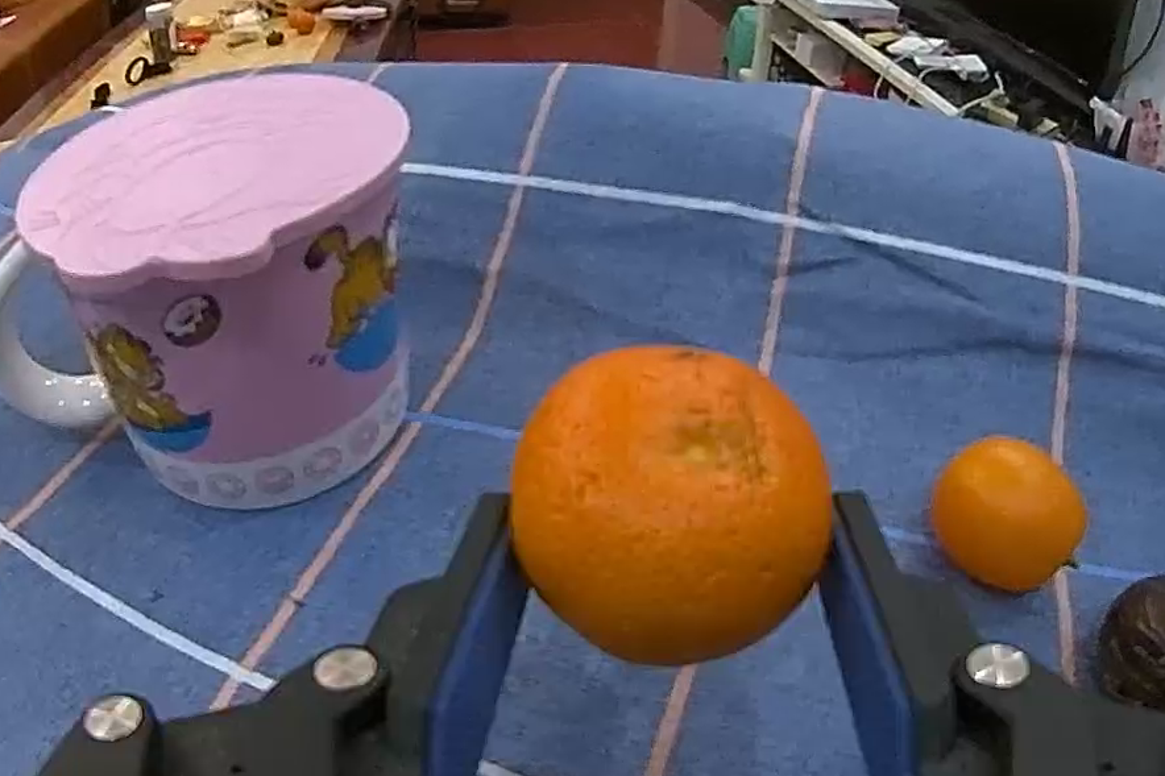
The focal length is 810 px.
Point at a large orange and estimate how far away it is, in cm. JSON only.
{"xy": [668, 482], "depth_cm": 9.7}
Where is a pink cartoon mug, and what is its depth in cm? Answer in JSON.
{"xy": [215, 233], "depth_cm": 13.9}
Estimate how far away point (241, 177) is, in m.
0.156
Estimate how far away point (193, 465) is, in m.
0.170
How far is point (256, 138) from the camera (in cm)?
17.1
